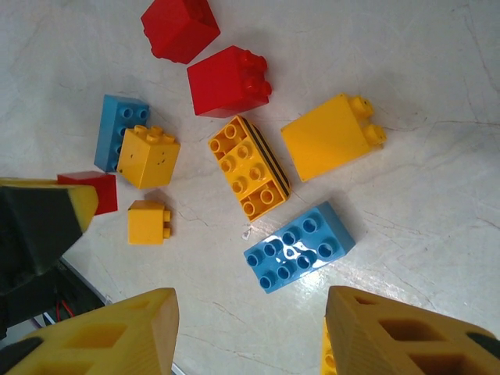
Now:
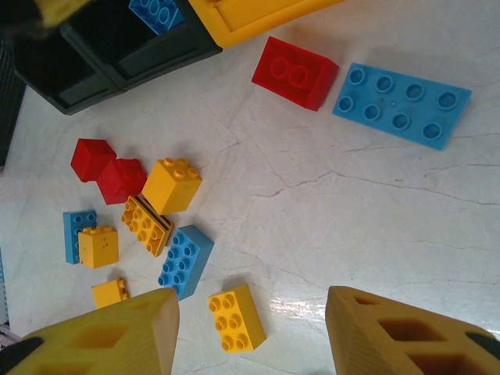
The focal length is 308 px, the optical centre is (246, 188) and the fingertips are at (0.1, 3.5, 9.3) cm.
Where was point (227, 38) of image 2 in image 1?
out of view
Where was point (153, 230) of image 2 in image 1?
[266, 186]
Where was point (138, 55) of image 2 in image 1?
out of view
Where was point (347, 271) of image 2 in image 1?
out of view
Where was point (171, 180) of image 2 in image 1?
[360, 139]
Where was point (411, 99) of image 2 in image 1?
out of view
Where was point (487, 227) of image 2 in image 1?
out of view
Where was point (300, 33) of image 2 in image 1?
out of view
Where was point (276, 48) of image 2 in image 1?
out of view
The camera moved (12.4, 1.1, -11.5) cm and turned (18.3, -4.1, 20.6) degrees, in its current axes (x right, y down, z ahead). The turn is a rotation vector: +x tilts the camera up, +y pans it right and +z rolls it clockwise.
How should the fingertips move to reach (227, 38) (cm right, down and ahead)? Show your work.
Match in image 1: out of view, so can't triangulate
Depth by eye ≈ 21.1 cm
Right of the camera = (x − centre x) × depth ÷ focal length = (227 − 246) × 21.1 ÷ 308 = -1.3 cm
Down from the camera = (y − centre y) × depth ÷ focal length = (38 − 188) × 21.1 ÷ 308 = -10.3 cm
From the fingertips = (right, down, depth) − fingertips = (-1.3, -10.3, 21.1) − (0.1, 3.5, 9.3) = (-1.4, -13.8, 11.8) cm
If I closed now, would that point be between the fingertips? no
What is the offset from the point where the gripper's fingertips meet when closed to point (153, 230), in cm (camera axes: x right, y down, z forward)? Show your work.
Match in image 1: (266, 186)
Lens distortion: small
Without the rotation = (266, 186) rotated by (-18.3, 4.1, -20.6) degrees = (306, 274)
Shift in x = 306 − 153 = 153 px
Pixels from centre = 306 − 246 = 60 px
Depth = (focal length × move right − pixels from centre × move ahead) ÷ shift = (308 × 12.4 − 60 × (-11.5)) ÷ 153 = (3819.2 − (-690)) ÷ 153 = 4509.2 ÷ 153 = 29.5 cm
Right of the camera = (x − centre x) × depth ÷ focal length = (153 − 246) × 29.5 ÷ 308 = -8.9 cm
Down from the camera = (y − centre y) × depth ÷ focal length = (230 − 188) × 29.5 ÷ 308 = 4.0 cm
From the fingertips = (right, down, depth) − fingertips = (-8.9, 4.0, 29.5) − (0.1, 3.5, 9.3) = (-9.0, 0.5, 20.2) cm
If I closed now, would that point be between the fingertips? no
